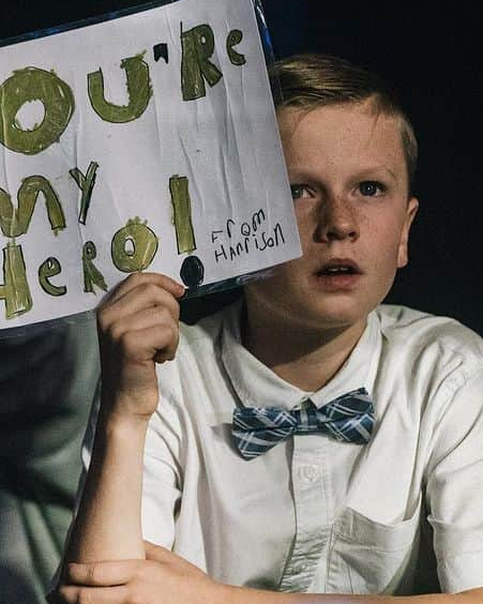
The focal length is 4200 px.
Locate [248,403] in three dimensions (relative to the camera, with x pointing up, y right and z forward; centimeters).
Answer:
(-14, 1, 583)

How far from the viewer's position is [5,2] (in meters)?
8.36

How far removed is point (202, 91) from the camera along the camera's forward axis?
18.3ft

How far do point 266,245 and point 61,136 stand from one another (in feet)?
1.29

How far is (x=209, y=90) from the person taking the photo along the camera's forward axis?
219 inches

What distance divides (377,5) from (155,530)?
2625 mm

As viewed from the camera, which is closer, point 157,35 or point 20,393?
point 157,35

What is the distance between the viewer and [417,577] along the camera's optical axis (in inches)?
229

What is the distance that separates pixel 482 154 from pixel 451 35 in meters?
0.24

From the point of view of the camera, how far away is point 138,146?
5615 mm

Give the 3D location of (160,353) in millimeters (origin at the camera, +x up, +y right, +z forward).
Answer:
(-66, -104, 5367)

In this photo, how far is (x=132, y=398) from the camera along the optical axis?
5.31 metres

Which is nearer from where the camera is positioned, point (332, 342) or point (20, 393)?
point (332, 342)

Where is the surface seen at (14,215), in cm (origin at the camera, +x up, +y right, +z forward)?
(12, -31, 565)

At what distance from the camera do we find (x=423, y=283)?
26.4 ft

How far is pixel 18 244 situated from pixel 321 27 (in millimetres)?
2493

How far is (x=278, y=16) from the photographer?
26.0 feet

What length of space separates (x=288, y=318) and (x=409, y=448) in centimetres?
25

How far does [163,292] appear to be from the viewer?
213 inches

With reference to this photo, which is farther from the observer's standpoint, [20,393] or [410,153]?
[20,393]

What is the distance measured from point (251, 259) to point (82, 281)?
27cm
